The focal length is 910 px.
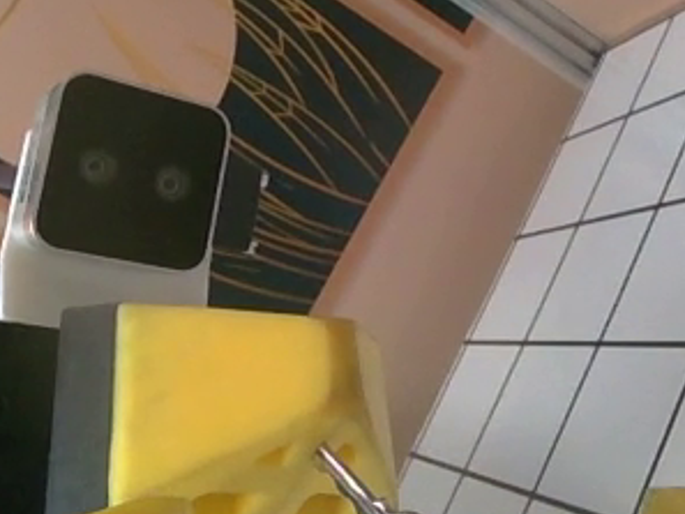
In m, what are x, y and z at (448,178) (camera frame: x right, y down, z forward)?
(0.100, -0.074, 0.850)

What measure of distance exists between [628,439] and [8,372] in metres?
0.37

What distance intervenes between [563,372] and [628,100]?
0.830 feet

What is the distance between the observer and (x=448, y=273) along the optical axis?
838mm

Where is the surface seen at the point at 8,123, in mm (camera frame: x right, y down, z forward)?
(-272, -110, 755)

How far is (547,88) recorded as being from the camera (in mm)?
887

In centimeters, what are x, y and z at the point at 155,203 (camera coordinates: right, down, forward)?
(-4.4, -1.3, 21.9)

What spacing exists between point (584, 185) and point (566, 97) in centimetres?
22.0

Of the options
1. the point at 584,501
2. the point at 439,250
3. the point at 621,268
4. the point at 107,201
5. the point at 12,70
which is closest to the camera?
the point at 107,201

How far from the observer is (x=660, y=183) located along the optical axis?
0.59m

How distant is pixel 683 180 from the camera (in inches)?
22.25

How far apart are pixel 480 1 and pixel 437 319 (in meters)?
0.31

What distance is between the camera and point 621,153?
2.202 ft

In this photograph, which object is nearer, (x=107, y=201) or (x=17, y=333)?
(x=17, y=333)

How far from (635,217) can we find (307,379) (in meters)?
0.51

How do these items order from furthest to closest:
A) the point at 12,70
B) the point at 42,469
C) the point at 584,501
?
the point at 12,70 → the point at 584,501 → the point at 42,469

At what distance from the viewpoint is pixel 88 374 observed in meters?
0.15

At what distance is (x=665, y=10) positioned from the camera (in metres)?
0.74

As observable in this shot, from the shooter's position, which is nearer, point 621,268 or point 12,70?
point 621,268

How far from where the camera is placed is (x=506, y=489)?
1.867 ft

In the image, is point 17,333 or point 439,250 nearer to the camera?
point 17,333

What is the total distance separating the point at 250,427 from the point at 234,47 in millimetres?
714

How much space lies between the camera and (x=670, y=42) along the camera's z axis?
0.69m
